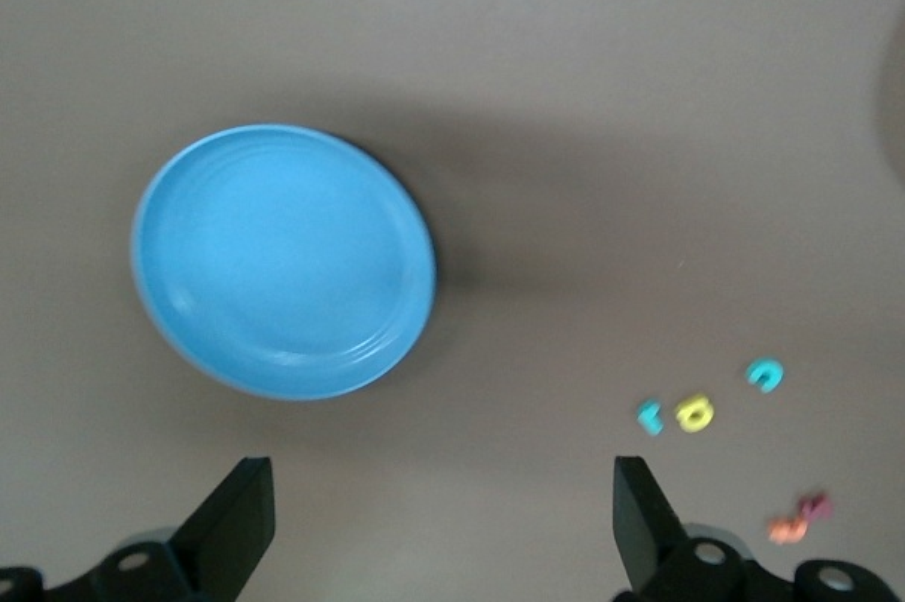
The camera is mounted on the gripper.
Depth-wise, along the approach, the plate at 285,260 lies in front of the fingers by 10 in.
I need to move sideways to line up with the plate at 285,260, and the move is 5 in left.
